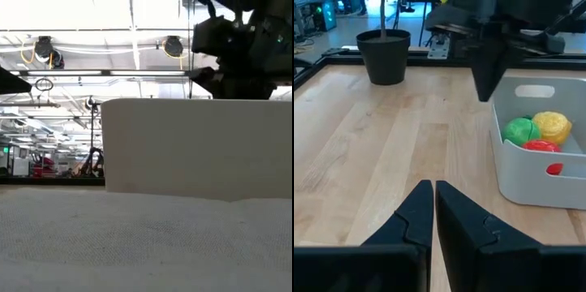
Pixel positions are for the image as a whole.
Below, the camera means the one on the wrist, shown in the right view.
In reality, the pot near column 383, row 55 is 3.9 in wide.
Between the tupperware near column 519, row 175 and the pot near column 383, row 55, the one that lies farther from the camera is the pot.
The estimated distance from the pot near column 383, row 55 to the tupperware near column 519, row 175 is 15.5 in.
